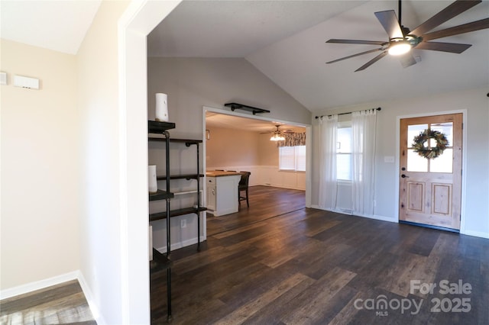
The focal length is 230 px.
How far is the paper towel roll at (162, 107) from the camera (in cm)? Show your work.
Edge pixels: (162, 92), (161, 121)
Physical span ≈ 24.7 cm
Span in pixels = √((162 - 161)² + (121 - 92)²) = 29 px
Depth = focal length · physical span / span in pixels = 230 · 24.7 / 29 = 195.9 cm
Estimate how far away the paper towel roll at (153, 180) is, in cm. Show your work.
Edge pixels: (152, 164), (153, 193)
Physical span ≈ 23.2 cm
Span in pixels = √((153 - 152)² + (193 - 164)²) = 29 px
Depth = focal length · physical span / span in pixels = 230 · 23.2 / 29 = 184.0 cm
